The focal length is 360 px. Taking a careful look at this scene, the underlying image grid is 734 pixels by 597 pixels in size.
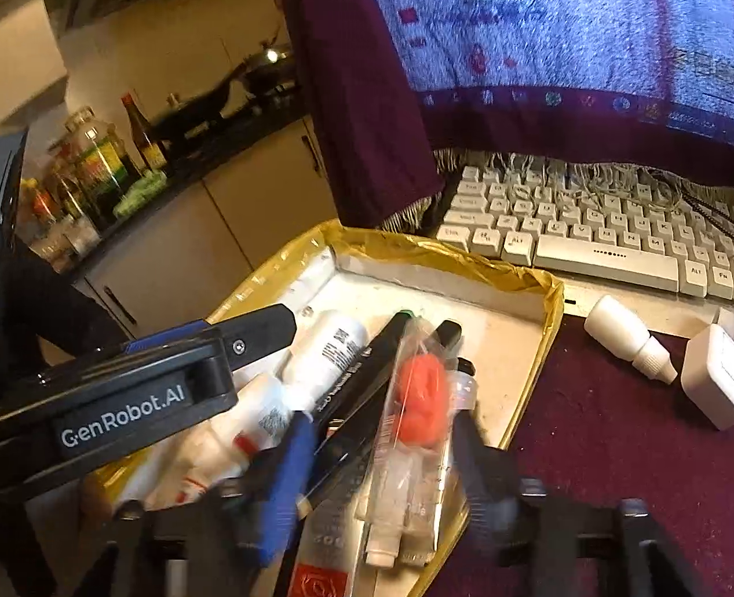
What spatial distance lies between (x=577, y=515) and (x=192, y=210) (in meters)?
0.92

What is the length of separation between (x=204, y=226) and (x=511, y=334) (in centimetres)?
82.8

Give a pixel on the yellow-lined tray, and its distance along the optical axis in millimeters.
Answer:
(548, 305), 173 millimeters

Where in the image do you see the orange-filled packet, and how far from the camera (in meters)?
(418,404), 0.146 meters

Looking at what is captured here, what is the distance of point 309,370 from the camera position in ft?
0.62

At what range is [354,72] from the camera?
0.23 meters

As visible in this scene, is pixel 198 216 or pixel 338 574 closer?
pixel 338 574

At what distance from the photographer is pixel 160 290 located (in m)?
0.77

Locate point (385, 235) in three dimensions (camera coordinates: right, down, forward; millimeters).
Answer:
(12, -43, 239)

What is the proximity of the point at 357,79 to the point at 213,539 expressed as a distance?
27.9 centimetres

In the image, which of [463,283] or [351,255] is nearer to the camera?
[463,283]

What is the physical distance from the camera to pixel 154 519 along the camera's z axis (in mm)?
65

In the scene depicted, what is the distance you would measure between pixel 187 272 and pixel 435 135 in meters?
0.74

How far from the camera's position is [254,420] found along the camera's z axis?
5.51 inches

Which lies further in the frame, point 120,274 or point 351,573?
point 120,274

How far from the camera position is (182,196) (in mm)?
765

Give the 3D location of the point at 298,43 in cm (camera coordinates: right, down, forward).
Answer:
(-5.6, -20.6, 22.9)

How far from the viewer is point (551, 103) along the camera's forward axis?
21.3 cm

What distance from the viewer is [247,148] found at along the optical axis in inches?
34.20
